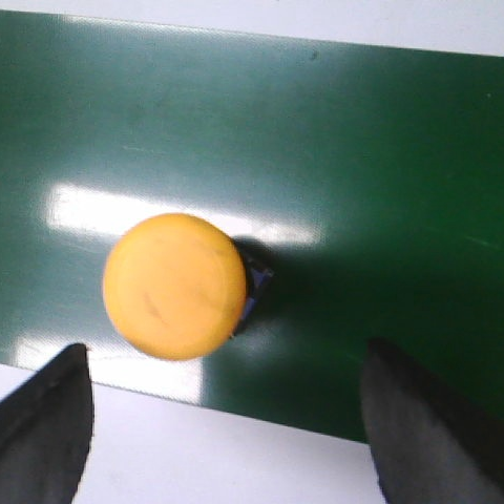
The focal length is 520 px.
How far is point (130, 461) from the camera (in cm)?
28.3
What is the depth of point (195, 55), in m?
0.211
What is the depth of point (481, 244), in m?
0.192
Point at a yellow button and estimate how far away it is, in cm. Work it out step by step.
Position in the image: (173, 277)
Edges: (152, 354), (197, 217)
Size in the image = sqrt((197 - 152)**2 + (354 - 217)**2) = 144 px
Physical size ~ 3.6 cm
Distance = focal length * physical size / size in the image = 520 * 3.6 / 144 = 13.0 cm
